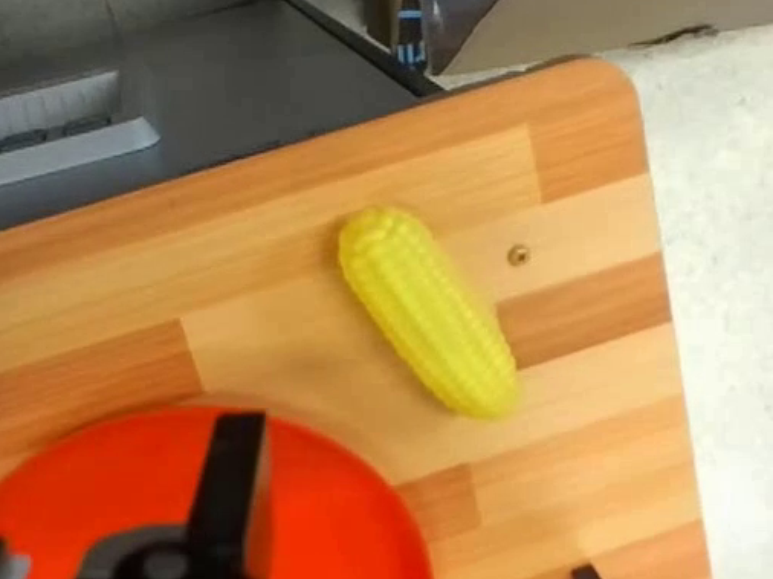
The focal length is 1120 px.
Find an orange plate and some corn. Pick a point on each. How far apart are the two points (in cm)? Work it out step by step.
Orange plate: at (106, 485), depth ≈ 38.1 cm
Corn: at (439, 327), depth ≈ 38.3 cm
Gap in the image plane ≈ 12.5 cm
Depth gap = 38.3 - 38.1 = 0.2 cm
Distance = sqrt(gap in the image plane^2 + depth gap^2) = sqrt(12.5^2 + 0.2^2) = 12.5 cm
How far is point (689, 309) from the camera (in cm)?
101.2
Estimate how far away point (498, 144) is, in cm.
38.1
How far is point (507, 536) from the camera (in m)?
0.436
